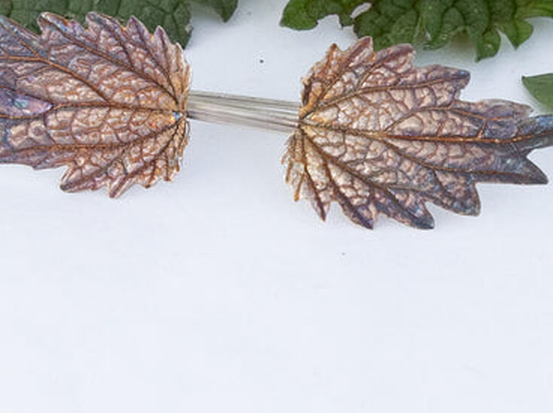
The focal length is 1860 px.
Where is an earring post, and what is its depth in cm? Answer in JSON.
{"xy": [243, 111], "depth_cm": 17.5}
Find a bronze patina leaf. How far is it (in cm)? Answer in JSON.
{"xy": [406, 136], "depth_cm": 17.0}
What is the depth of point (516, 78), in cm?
18.4
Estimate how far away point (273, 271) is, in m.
0.167
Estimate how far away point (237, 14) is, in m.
0.192
